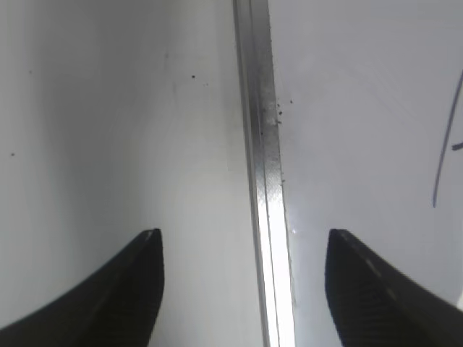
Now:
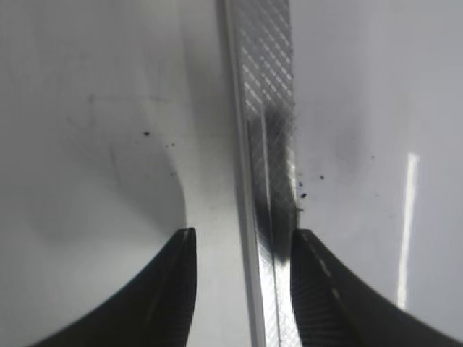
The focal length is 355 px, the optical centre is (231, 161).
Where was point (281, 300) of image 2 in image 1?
[269, 186]
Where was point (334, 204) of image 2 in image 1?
[301, 123]
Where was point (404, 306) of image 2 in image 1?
[357, 206]
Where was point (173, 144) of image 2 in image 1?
[208, 82]
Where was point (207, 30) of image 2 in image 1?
[229, 21]
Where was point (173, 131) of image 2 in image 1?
[208, 75]
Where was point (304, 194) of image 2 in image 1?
[283, 116]
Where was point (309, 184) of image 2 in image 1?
[285, 109]
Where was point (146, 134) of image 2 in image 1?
[194, 75]
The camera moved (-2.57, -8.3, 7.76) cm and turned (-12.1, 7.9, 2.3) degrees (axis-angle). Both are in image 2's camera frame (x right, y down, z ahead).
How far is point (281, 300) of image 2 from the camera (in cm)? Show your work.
Match in image 1: (269, 186)
Lens distortion: small
With the camera's turn undone = (269, 186) rotated by (12.1, -7.9, -2.3) degrees = (219, 110)
Disparity in y = 110 - 300 = -190 px
Pixels from centre = 110 - 161 = -51 px
Depth = (focal length * move down - pixels from centre * move ahead) / disparity = (355 * (-8.3) - (-51) * 7.76) / (-190) = (-2946.5 - (-395.76)) / (-190) = -2550.74 / (-190) = 13.4 cm
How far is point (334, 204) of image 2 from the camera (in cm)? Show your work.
Match in image 1: (301, 123)
Lens distortion: small
With the camera's turn undone = (301, 123) rotated by (12.1, -7.9, -2.3) degrees = (250, 44)
Disparity in y = 44 - 204 = -160 px
Pixels from centre = 44 - 161 = -117 px
Depth = (focal length * move down - pixels from centre * move ahead) / disparity = (355 * (-8.3) - (-117) * 7.76) / (-160) = (-2946.5 - (-907.92)) / (-160) = -2038.58 / (-160) = 12.7 cm
